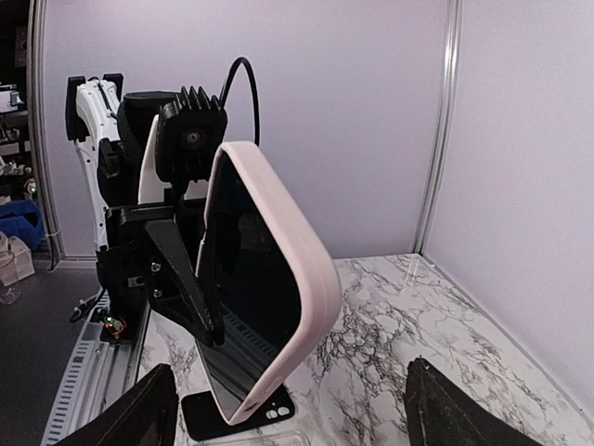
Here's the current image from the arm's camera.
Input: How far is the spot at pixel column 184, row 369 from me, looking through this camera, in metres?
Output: 0.449 m.
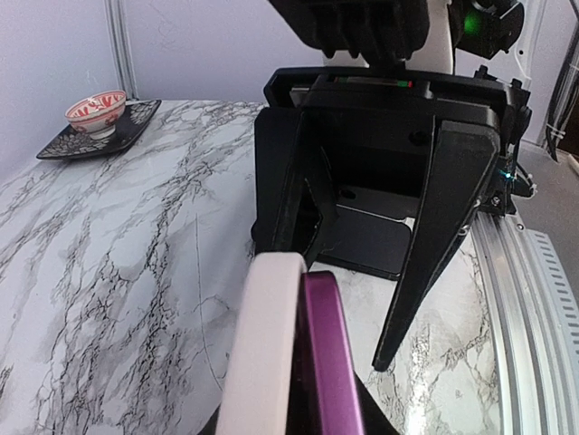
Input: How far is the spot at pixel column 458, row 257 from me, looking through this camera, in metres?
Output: 0.269 m.
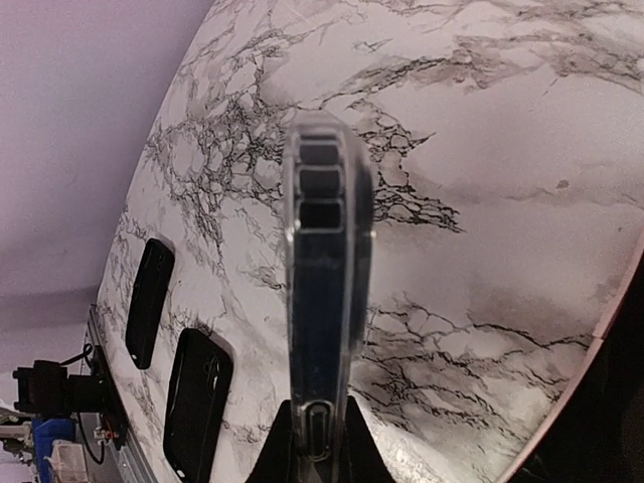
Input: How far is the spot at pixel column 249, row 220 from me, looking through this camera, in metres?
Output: 0.276 m.
